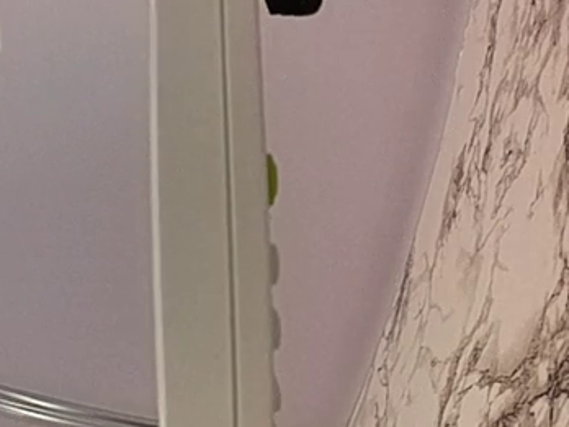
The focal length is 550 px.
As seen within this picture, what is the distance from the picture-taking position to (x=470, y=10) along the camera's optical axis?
20.44 inches

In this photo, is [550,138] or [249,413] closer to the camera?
[249,413]

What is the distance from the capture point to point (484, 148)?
1.511 ft

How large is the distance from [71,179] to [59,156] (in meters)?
0.031

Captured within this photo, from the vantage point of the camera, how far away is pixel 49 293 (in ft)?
2.199

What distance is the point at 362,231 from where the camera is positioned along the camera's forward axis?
65.0cm

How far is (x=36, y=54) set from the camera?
0.561 meters

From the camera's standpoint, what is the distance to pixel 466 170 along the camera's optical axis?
1.614 ft

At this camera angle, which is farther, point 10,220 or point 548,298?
point 10,220

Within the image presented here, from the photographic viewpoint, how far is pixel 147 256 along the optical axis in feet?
2.152

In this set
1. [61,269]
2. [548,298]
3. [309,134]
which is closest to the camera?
[548,298]

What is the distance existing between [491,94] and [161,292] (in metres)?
0.454

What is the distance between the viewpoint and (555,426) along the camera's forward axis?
0.288 meters

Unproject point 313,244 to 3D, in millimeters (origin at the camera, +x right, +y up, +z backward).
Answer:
(34, -37, -655)

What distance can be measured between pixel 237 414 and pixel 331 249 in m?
0.593

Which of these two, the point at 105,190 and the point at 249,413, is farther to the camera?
the point at 105,190

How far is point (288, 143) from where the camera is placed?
0.611 meters

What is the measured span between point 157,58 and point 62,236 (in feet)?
2.062

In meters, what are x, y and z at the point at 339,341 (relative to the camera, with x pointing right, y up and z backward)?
(0.073, -0.165, -0.705)

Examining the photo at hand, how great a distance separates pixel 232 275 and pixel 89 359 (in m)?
0.718

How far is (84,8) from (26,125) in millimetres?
153

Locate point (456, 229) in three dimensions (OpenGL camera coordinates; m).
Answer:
(0.159, -0.015, -0.492)

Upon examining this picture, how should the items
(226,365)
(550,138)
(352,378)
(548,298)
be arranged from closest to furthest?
(226,365)
(548,298)
(550,138)
(352,378)
